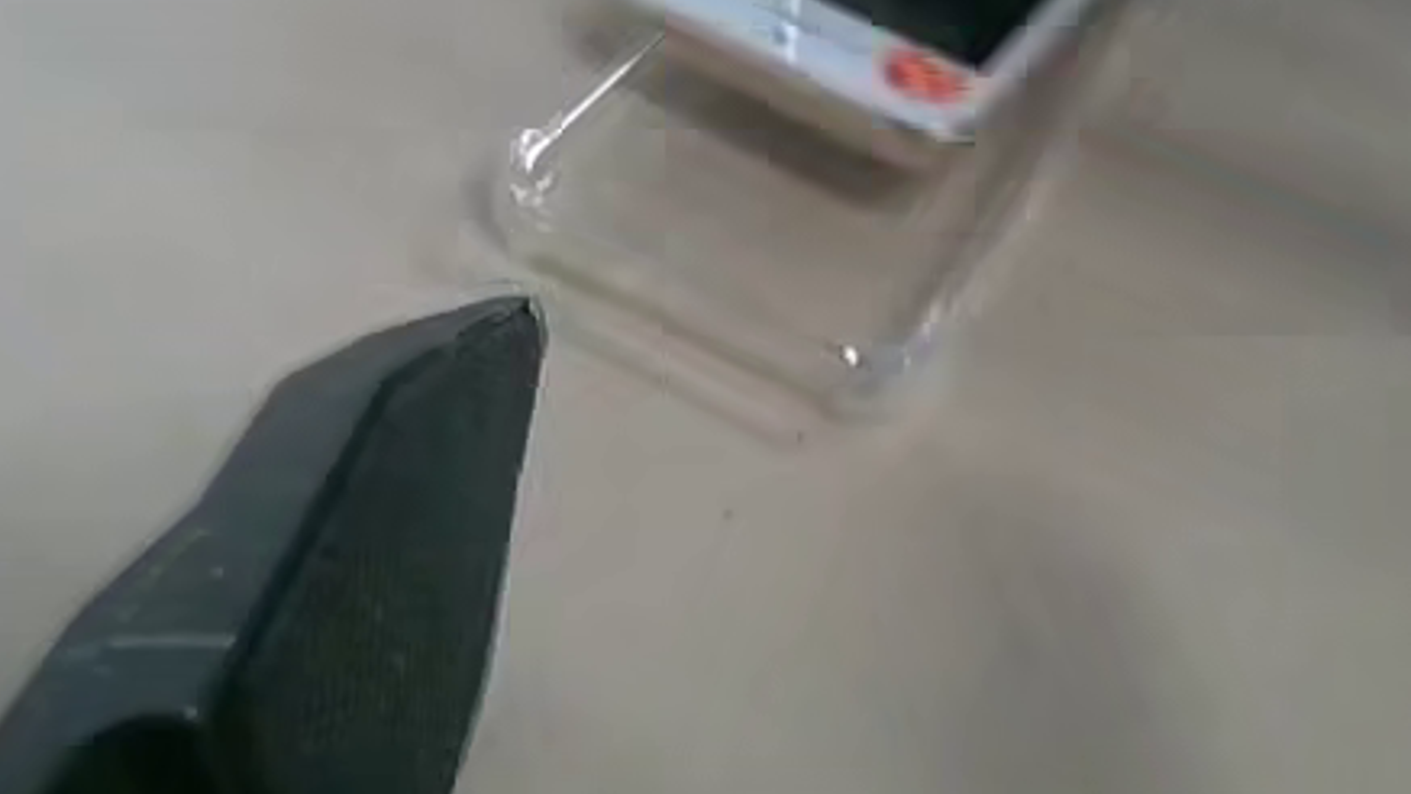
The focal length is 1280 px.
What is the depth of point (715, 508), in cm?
13.8
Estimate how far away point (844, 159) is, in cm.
17.9
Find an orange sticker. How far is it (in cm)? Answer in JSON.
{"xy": [931, 82], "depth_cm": 17.3}
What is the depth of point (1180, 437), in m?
0.156
